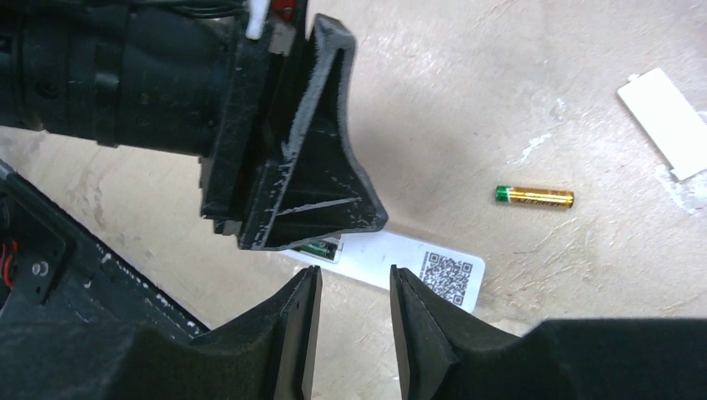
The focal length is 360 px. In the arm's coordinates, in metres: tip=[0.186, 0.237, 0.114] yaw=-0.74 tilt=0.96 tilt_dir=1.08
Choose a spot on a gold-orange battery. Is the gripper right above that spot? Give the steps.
Gold-orange battery: at (513, 195)
Where the gripper would land: (400, 260)
Error right in the picture ≈ 0.067 m
Error up in the picture ≈ 0.039 m
Picture right, in the arm's axes = (cos(yaw), sin(yaw)) = (cos(-0.74), sin(-0.74)) = (0.738, -0.674)
Picture up, in the arm's axes = (-sin(yaw), cos(yaw)) = (0.674, 0.738)
Move = error right × picture right + error up × picture up = 0.067 × (0.738, -0.674) + 0.039 × (0.674, 0.738) = (0.076, -0.016) m
Goal = tip + move = (0.186, 0.237) + (0.076, -0.016) = (0.262, 0.221) m
Length of the move = √(0.076² + (-0.016)²) = 0.078 m
Lined up (within 0.02 m)? 0.078 ≥ 0.02, so no
